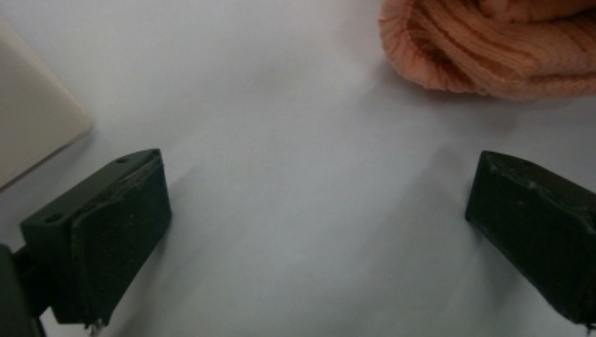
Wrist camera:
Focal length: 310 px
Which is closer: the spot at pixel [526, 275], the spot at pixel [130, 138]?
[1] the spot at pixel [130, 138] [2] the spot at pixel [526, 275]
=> [2] the spot at pixel [526, 275]
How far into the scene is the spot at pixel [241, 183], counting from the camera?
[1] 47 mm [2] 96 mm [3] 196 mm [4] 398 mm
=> [2] 96 mm
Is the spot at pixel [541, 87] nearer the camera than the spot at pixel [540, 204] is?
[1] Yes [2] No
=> [2] No
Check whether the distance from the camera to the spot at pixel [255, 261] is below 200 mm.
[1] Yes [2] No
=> [1] Yes
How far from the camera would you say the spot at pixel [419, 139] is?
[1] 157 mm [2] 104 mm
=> [2] 104 mm
